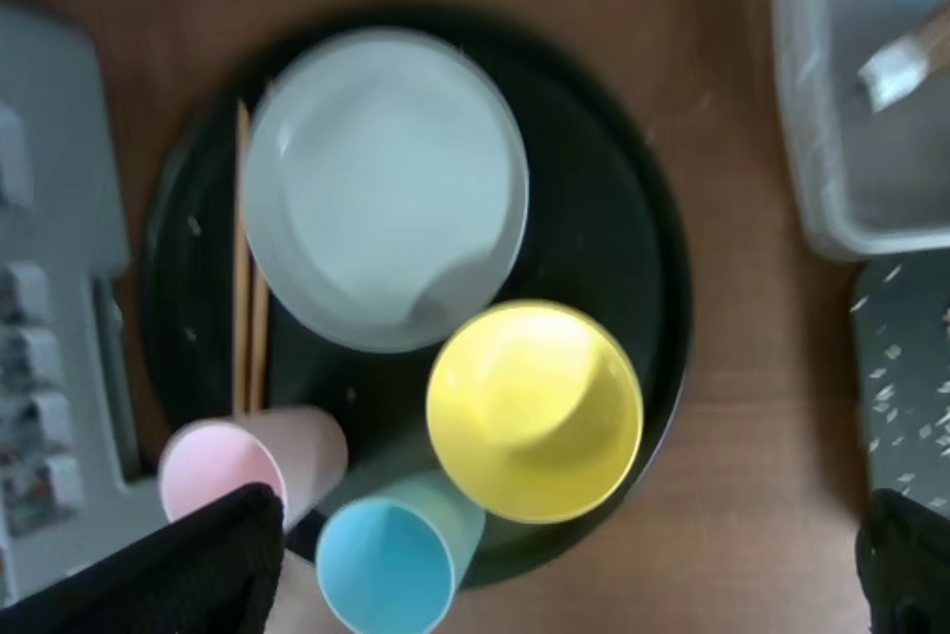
what's the forward distance to the round black tray seen at 603,259 from the fingertips along the gripper's axis
Use a full sentence. Along the gripper's pointing direction, the round black tray seen at 603,259 lies ahead of the fingertips by 26.7 cm.
Before approaching the blue cup seen at 399,539, how far must I move horizontally and vertically to be lined up? Use a full sentence. The in-plane displacement between the gripper axis and the blue cup seen at 399,539 amounts to 10.3 cm left and 21.4 cm down.
Am I, at my fingertips, closer than 50 cm to the small yellow bowl seen at 532,391? Yes or no? Yes
For alignment with the round black tray seen at 603,259, would you move the gripper left or right? Use a full sentence. Relative to the gripper, the round black tray seen at 603,259 is on the right.
